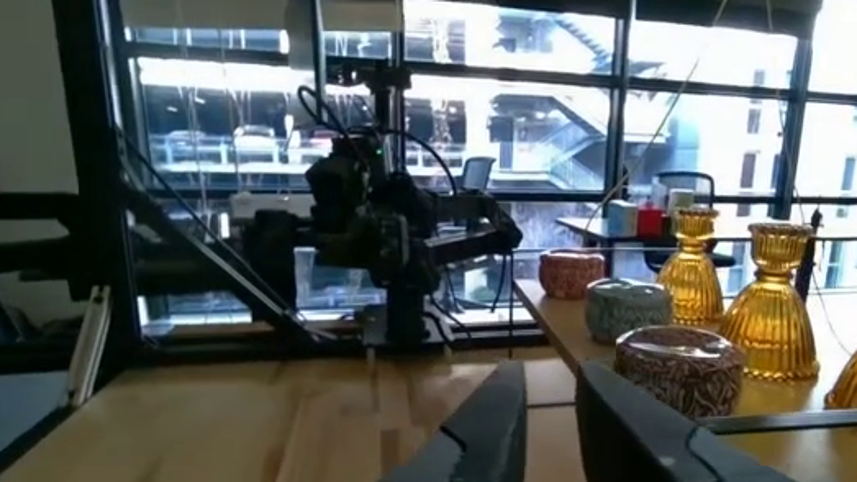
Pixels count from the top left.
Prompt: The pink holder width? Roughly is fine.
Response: I'd put it at 6 cm.

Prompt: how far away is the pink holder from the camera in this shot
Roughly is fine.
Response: It's about 49 cm away.

